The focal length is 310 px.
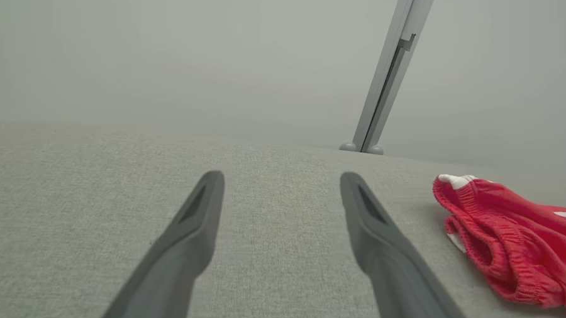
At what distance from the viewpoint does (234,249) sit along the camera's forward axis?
236 millimetres

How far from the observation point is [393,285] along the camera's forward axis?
0.066 metres

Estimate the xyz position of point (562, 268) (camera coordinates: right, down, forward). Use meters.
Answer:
(0.195, 0.076, 0.201)

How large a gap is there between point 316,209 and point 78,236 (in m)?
0.194

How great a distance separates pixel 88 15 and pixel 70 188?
465 millimetres

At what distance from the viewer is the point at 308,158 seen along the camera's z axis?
1.281 ft

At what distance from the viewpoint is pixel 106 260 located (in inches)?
8.40

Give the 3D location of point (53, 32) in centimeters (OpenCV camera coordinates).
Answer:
(-44.4, -24.6, 59.5)

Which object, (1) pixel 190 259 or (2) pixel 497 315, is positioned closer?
(1) pixel 190 259

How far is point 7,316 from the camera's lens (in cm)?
17.2

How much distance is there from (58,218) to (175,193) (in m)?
0.089

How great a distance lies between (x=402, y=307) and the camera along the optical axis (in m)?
0.062

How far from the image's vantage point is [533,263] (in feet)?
0.690

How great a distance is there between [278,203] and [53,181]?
20.6cm

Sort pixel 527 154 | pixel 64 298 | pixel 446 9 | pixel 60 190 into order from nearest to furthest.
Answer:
pixel 64 298 → pixel 60 190 → pixel 446 9 → pixel 527 154

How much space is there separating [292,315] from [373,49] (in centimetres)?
57.8

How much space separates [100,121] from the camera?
0.687 metres

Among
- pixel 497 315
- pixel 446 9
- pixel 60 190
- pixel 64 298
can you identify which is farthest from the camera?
pixel 446 9

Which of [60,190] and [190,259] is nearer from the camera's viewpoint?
[190,259]

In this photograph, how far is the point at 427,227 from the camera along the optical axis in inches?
11.41

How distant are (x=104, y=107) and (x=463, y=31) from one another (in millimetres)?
780

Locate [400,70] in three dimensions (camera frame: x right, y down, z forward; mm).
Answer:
(258, -194, 661)

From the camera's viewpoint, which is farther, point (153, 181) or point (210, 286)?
point (153, 181)
